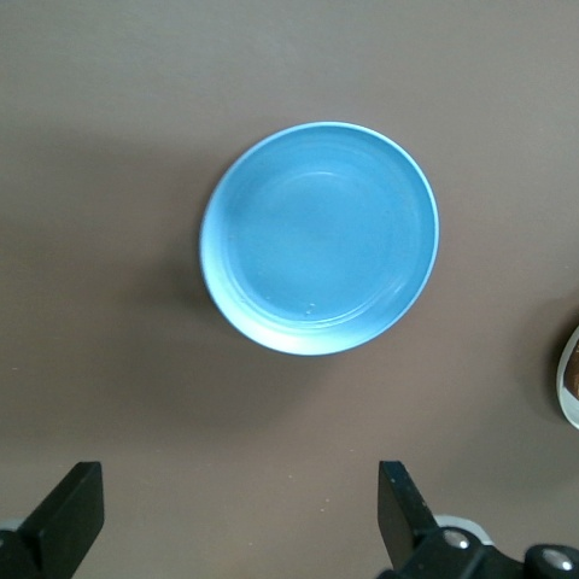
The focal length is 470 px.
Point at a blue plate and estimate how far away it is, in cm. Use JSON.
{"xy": [320, 229], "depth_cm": 40.0}
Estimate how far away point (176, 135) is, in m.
0.36
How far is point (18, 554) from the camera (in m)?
0.10
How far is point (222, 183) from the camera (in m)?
0.35
